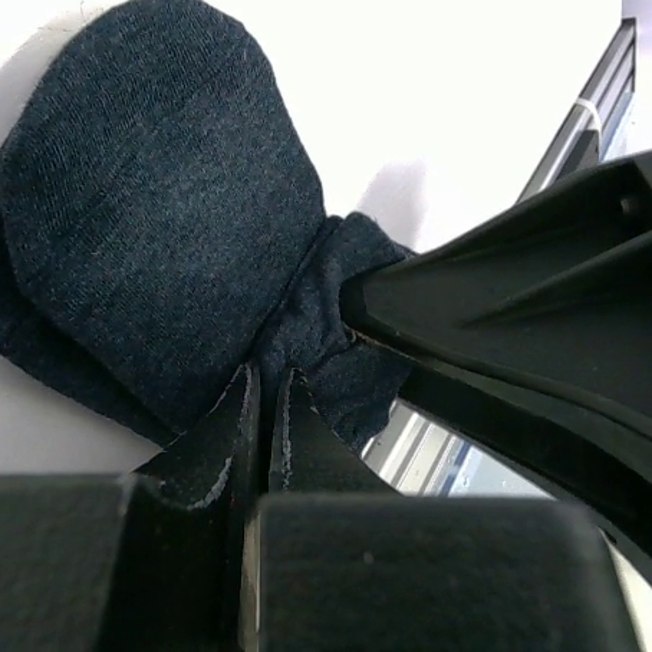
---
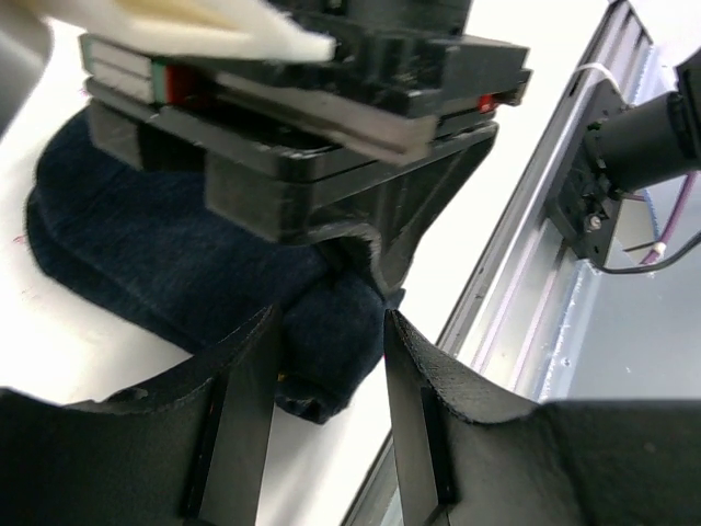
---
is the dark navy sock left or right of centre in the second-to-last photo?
Left
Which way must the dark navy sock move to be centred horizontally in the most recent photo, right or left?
Right
